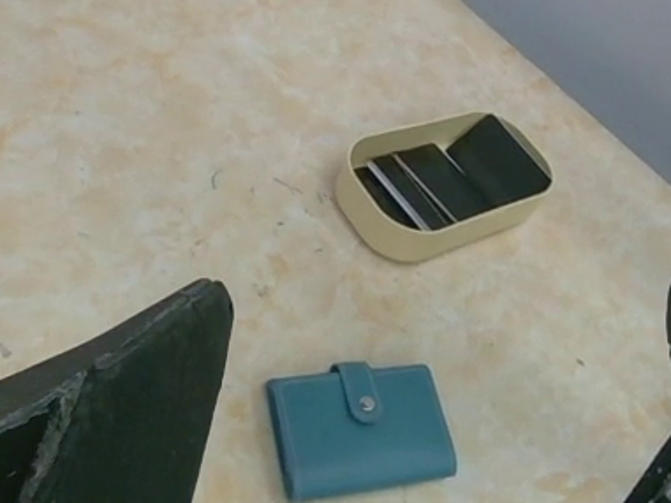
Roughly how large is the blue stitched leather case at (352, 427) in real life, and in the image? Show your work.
Actual size: about 10.5 cm
Endpoints: (277, 441), (442, 411)
Size in pixels = sqrt((442 - 277)^2 + (441 - 411)^2) = 168 px
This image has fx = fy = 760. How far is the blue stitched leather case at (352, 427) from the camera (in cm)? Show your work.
Depth = focal length * actual size / size in pixels = 760 * 10.5 / 168 = 47.5 cm
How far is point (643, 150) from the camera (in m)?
0.885
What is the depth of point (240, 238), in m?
0.533
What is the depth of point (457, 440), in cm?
49.8
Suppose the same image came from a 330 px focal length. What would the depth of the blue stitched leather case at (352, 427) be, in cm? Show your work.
Depth = focal length * actual size / size in pixels = 330 * 10.5 / 168 = 20.6 cm
